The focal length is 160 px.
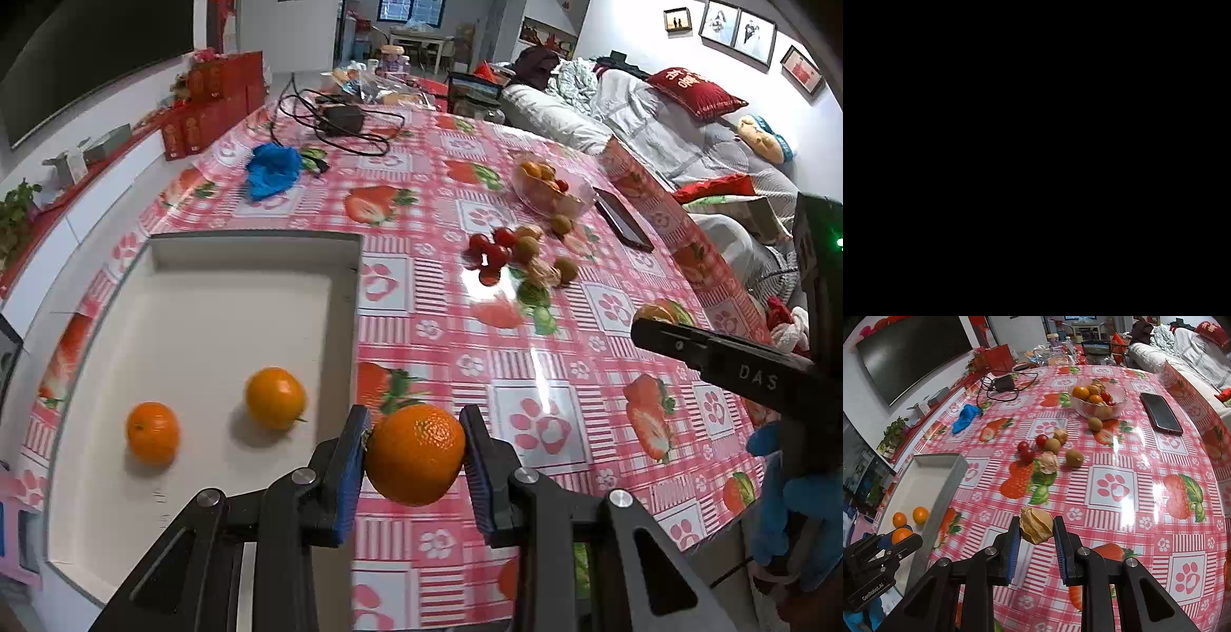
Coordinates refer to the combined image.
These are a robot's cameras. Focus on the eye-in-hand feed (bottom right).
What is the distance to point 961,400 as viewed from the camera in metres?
0.506

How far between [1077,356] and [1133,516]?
3.347ft

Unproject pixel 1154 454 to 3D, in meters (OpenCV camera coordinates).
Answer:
(0.200, -0.035, 0.214)

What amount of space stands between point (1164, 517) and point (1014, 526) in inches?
7.62

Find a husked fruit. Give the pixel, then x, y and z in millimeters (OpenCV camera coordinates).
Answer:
[1037, 528], at (0, 37, 104)

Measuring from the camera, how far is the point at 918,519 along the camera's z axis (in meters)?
0.212

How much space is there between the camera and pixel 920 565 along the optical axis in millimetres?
173

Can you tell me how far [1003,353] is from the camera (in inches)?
83.97

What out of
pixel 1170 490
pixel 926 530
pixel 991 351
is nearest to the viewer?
pixel 1170 490

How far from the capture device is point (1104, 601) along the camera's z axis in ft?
0.134

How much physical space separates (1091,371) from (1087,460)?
431 millimetres

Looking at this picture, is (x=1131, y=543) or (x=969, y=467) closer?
(x=1131, y=543)

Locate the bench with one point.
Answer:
(1144, 348)

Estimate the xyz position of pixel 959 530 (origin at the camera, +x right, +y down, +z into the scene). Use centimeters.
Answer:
(-12.2, 8.8, 21.6)

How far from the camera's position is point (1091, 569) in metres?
0.060

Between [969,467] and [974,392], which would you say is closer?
[969,467]

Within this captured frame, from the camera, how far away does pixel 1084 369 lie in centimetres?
47.8

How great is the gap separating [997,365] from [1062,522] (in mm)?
2746

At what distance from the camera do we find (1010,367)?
7.993ft
